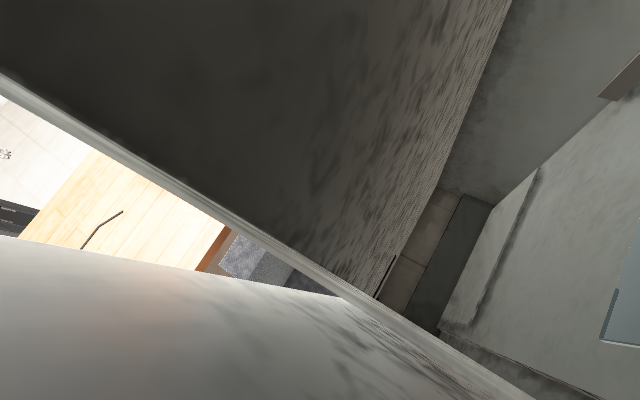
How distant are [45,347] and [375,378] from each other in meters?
0.128

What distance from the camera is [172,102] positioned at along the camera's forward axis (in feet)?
0.272

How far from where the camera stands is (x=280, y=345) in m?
0.098

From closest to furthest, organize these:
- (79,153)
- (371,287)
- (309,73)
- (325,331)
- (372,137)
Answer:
(309,73) < (325,331) < (372,137) < (371,287) < (79,153)

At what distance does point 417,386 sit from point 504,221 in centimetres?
137.6

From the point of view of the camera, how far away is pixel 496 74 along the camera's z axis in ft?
3.424

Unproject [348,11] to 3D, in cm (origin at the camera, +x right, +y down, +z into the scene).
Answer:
(1.4, -9.5, 13.9)

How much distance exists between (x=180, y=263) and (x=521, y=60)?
5.600 feet

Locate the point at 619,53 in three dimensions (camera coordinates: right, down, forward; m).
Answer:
(0.854, -0.418, 0.788)

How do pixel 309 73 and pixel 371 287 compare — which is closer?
pixel 309 73

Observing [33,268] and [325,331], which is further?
[325,331]

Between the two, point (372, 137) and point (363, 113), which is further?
point (372, 137)

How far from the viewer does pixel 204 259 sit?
1441mm

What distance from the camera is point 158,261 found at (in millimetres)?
1474

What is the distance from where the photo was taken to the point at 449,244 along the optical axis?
6.036ft

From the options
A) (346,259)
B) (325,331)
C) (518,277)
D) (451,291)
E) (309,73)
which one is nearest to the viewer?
(309,73)

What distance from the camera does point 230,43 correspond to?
0.091m

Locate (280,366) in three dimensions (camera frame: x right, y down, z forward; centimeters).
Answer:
(-1.2, 4.9, 8.2)

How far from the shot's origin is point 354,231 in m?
0.374

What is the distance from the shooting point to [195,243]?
1.463m

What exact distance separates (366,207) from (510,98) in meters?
1.089

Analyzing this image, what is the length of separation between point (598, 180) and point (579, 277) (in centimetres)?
29.2

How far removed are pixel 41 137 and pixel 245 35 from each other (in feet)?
15.519
